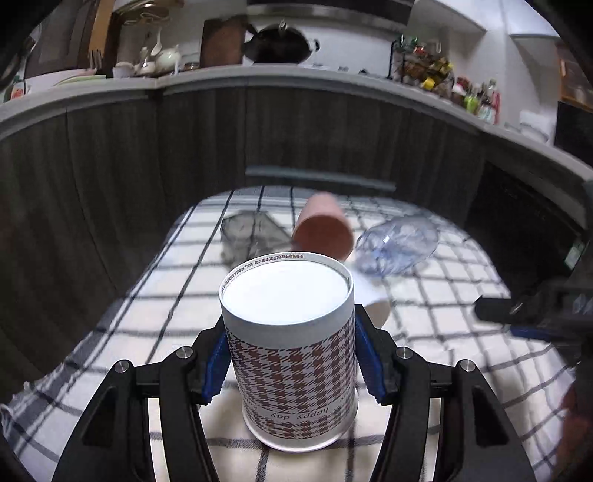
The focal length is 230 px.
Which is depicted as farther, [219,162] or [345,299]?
[219,162]

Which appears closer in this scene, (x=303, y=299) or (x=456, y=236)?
(x=303, y=299)

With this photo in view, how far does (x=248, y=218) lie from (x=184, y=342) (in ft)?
0.507

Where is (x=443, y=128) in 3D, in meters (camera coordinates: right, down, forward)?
(0.587, -0.484, 0.649)

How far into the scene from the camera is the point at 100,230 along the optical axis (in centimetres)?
50.8

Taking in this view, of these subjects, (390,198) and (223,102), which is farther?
(390,198)

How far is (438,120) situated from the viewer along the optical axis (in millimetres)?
635

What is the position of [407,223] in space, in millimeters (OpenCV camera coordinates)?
(148, -37, 270)

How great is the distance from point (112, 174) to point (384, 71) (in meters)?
1.432

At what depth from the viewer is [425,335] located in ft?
0.668

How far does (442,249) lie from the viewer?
1.153ft

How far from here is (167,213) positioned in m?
0.923

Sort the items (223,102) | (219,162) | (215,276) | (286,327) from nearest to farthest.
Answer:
(286,327) → (215,276) → (223,102) → (219,162)

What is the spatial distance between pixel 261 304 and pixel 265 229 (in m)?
0.176

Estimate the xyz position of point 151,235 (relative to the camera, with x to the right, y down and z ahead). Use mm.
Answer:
(-592, -67, 816)

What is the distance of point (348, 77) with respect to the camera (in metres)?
0.573

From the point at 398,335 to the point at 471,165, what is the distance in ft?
3.133

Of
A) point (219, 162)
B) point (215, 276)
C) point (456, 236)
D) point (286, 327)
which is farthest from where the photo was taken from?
point (219, 162)

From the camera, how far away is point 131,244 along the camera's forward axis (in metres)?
0.688

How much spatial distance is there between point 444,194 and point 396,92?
0.481 metres

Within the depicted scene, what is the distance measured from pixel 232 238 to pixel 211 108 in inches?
27.56

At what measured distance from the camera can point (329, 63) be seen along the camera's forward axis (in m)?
0.949

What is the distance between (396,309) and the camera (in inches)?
9.25
